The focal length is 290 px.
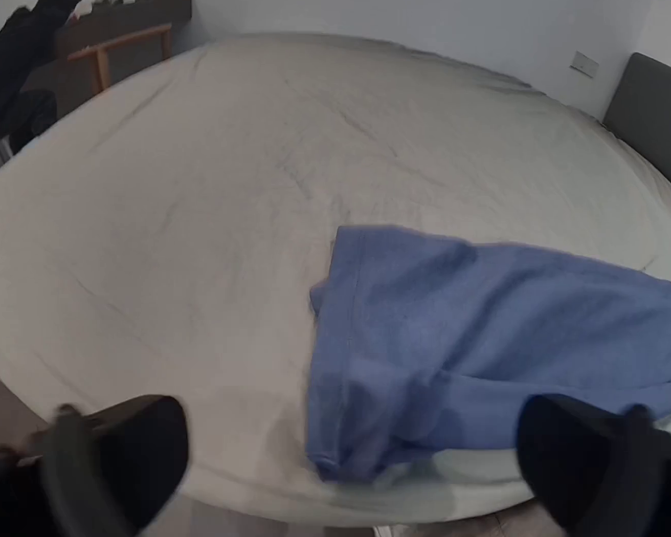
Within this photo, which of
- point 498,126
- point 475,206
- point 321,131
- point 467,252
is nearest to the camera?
point 467,252

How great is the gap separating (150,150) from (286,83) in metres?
0.303

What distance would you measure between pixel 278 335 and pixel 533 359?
0.559ft

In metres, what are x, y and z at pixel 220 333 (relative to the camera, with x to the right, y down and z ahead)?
(-0.074, 0.042, 0.175)

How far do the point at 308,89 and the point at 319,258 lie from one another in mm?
400

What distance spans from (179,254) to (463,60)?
1.446m

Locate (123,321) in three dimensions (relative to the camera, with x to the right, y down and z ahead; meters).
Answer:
(-0.149, 0.038, 0.169)

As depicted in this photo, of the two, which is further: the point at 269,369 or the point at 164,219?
the point at 164,219

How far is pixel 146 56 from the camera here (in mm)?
788

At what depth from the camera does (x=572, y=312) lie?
0.599ft

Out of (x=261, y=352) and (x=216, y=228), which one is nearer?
(x=261, y=352)

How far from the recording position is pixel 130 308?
0.176m

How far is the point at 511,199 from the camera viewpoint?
29.9cm

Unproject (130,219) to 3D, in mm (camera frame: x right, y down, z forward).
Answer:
(-192, -44, 227)

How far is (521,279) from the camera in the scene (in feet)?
0.662

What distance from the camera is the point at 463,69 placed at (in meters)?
0.873

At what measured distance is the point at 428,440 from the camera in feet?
0.434

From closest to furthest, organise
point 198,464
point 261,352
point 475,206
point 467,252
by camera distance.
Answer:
point 198,464
point 261,352
point 467,252
point 475,206

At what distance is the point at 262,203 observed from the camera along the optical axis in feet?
0.828

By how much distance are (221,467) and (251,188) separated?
0.229 m

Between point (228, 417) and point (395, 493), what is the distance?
9.9cm

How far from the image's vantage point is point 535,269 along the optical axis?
209 millimetres

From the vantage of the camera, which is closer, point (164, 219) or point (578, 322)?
point (578, 322)
